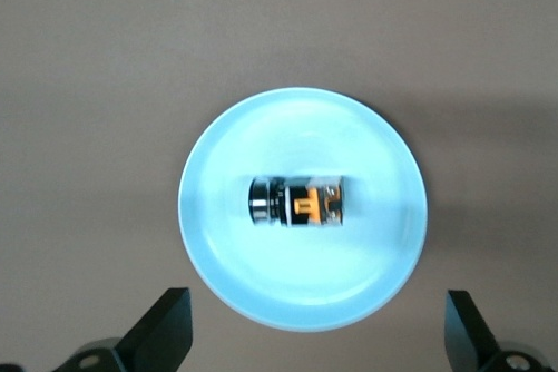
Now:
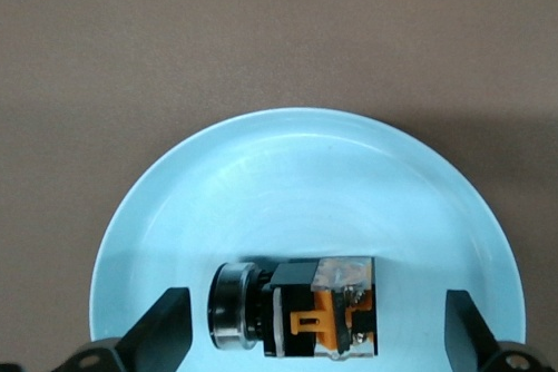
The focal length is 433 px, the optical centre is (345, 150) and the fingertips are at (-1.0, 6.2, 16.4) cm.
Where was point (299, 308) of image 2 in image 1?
[299, 198]
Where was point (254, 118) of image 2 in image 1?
[271, 94]
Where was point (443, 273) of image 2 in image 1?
[383, 185]
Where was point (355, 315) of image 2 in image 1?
[330, 203]
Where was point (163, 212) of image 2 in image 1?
[217, 150]
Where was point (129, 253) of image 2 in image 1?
[199, 173]
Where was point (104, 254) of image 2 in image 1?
[186, 173]
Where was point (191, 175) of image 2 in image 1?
[234, 128]
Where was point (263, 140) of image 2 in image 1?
[277, 107]
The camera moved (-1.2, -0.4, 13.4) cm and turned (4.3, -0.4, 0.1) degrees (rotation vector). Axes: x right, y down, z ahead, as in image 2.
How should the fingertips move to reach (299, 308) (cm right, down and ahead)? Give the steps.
Same point in image 1: (299, 198)
Lens distortion: small
Corrected for the turn = (299, 198) rotated by (-4.3, 0.4, -0.1) degrees = (302, 231)
Parallax in y = 231 - 308 = -77 px
Pixels from centre = 231 - 150 = 81 px
Depth = (focal length · move down - pixels from centre · move ahead) / parallax = (433 · (-0.4) - 81 · 13.4) / (-77) = (-173.2 - 1085.4) / (-77) = -1258.6 / (-77) = 16.3 cm
Right of the camera = (x - centre x) · depth / focal length = (299 - 345) · 16.3 / 433 = -1.7 cm
Down from the camera = (y - centre y) · depth / focal length = (308 - 150) · 16.3 / 433 = 5.9 cm
Offset = (right, down, depth) - fingertips = (-1.7, 5.9, 16.3) - (-1.0, 6.2, 16.4) = (-0.7, -0.3, -0.1) cm
If I closed now, would that point be between the fingertips? yes
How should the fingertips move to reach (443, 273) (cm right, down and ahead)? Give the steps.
Same point in image 1: (383, 185)
Lens distortion: small
Corrected for the turn = (383, 185) rotated by (-4.3, 0.4, -0.1) degrees = (386, 218)
Parallax in x = 386 - 443 = -57 px
Pixels from centre = 386 - 345 = 41 px
Depth = (focal length · move right - pixels from centre · move ahead) / parallax = (433 · (-1.2) - 41 · 13.4) / (-57) = (-519.6 - 549.4) / (-57) = -1069 / (-57) = 18.8 cm
Right of the camera = (x - centre x) · depth / focal length = (443 - 345) · 18.8 / 433 = 4.3 cm
Down from the camera = (y - centre y) · depth / focal length = (273 - 150) · 18.8 / 433 = 5.3 cm
Offset = (right, down, depth) - fingertips = (4.3, 5.3, 18.8) - (-1.0, 6.2, 16.4) = (5.3, -0.9, 2.4) cm
If I closed now, would that point be between the fingertips? no
